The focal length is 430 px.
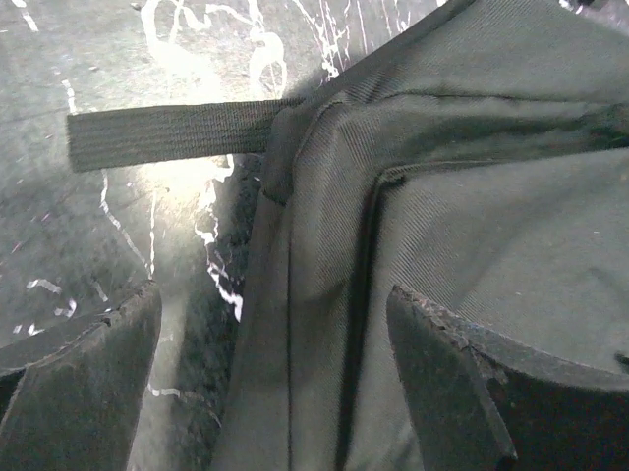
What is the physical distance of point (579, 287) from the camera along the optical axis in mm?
236

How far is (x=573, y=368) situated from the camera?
2.99 inches

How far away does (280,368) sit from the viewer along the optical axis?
0.532 ft

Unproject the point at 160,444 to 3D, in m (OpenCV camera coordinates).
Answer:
(-0.078, 0.107, 0.208)

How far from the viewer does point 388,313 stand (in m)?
0.148

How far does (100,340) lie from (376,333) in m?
0.109

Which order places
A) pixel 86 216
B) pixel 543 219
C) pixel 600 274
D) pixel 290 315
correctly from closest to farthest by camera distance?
pixel 290 315 < pixel 86 216 < pixel 543 219 < pixel 600 274

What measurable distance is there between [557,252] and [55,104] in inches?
9.83

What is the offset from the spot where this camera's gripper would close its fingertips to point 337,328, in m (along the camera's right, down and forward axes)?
(0.024, 0.017, 0.018)

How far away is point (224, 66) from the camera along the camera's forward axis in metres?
0.205

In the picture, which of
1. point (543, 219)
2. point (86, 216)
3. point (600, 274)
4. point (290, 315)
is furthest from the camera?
point (600, 274)

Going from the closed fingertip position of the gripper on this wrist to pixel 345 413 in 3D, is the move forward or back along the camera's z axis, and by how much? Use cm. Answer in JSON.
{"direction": "forward", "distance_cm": 2.4}

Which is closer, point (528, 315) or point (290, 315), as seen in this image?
point (290, 315)

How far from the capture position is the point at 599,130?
0.209 metres

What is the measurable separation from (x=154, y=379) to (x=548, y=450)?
18.4 centimetres

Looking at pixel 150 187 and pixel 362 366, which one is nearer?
pixel 362 366

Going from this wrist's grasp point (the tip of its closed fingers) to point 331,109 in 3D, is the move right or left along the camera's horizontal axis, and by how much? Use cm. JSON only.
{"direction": "right", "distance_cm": 2.1}

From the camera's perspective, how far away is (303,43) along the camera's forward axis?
22.1 cm

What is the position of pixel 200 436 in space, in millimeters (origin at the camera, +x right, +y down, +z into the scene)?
(-60, 105, 216)

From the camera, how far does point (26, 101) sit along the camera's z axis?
17.0cm

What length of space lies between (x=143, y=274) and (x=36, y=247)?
47 mm

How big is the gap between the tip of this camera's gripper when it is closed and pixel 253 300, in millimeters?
24

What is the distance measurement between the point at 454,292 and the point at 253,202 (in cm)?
10.6

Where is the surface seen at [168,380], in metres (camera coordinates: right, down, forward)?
(-0.073, 0.073, 0.206)

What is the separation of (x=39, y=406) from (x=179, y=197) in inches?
5.57

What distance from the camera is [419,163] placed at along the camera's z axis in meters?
0.175
